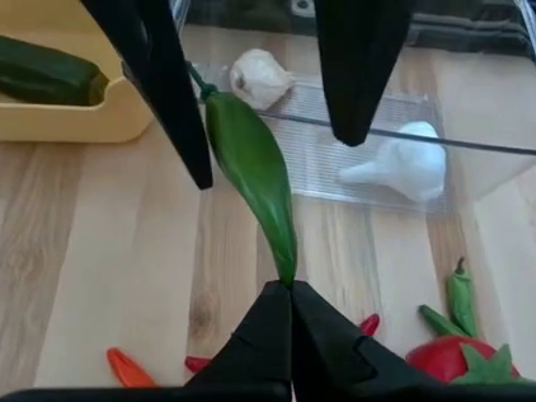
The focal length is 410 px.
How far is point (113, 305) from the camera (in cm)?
26.7
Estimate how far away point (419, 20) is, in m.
0.403
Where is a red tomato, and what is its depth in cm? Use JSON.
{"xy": [438, 358], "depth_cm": 21.8}
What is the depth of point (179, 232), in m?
0.295
